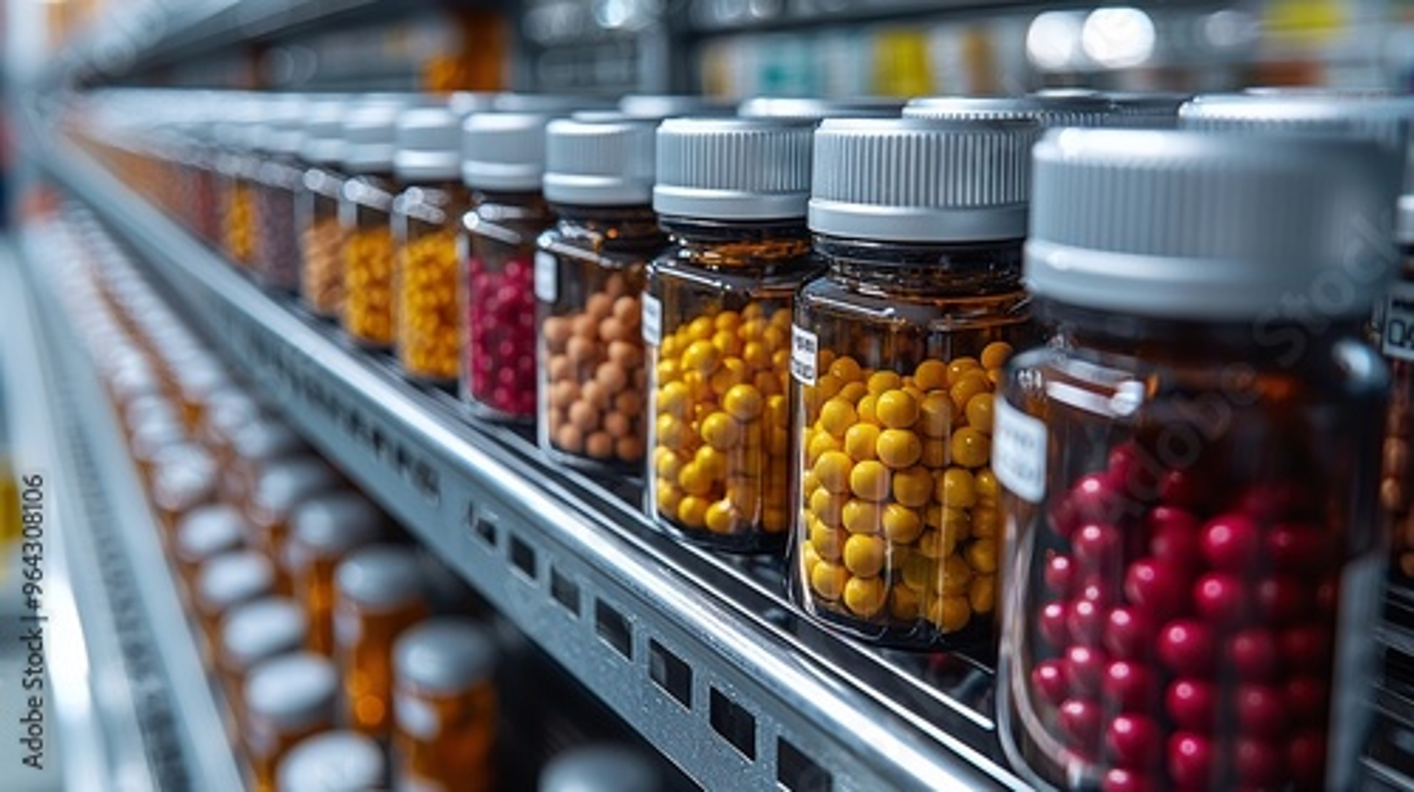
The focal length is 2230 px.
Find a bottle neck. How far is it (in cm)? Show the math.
Location: (926, 264)
Endpoints: (815, 250), (1019, 270)
Size in pixels = sqrt((1019 - 815)^2 + (270 - 250)^2) = 205 px
True size ≈ 3.8 cm
Depth = focal length * true size / size in pixels = 2230 * 3.8 / 205 = 41.3 cm
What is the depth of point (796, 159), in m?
0.46
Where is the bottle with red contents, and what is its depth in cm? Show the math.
Location: (501, 261)
Endpoints: (496, 417), (504, 114)
Size in pixels = sqrt((504 - 496)^2 + (417 - 114)^2) = 303 px
True size ≈ 8.3 cm
Depth = focal length * true size / size in pixels = 2230 * 8.3 / 303 = 61.1 cm
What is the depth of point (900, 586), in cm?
42.2
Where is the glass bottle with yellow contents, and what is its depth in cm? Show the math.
Location: (909, 374)
Endpoints: (886, 640), (926, 125)
Size in pixels = sqrt((926 - 886)^2 + (640 - 125)^2) = 517 px
True size ≈ 9.6 cm
Depth = focal length * true size / size in pixels = 2230 * 9.6 / 517 = 41.4 cm
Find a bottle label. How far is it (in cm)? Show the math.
Location: (1019, 451)
Endpoints: (1005, 400), (1033, 502)
Size in pixels = sqrt((1033 - 1005)^2 + (502 - 400)^2) = 106 px
True size ≈ 1.8 cm
Depth = focal length * true size / size in pixels = 2230 * 1.8 / 106 = 37.9 cm
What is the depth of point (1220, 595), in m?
0.34
